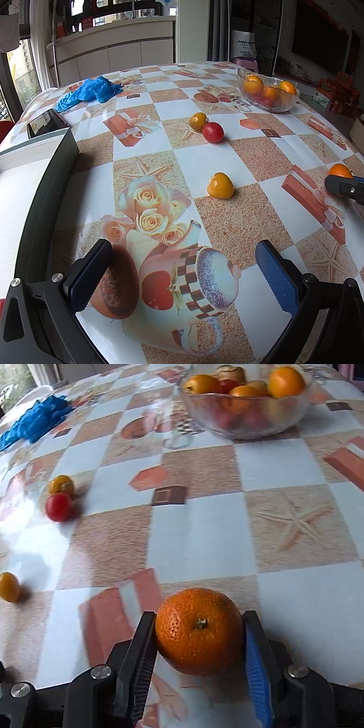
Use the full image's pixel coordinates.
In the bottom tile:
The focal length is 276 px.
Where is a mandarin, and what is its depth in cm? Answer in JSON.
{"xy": [199, 631], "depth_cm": 9.8}
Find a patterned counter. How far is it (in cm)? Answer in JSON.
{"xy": [317, 531], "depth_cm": 15.5}
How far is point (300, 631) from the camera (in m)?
0.123
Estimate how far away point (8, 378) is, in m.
1.188
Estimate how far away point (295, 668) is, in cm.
7.6
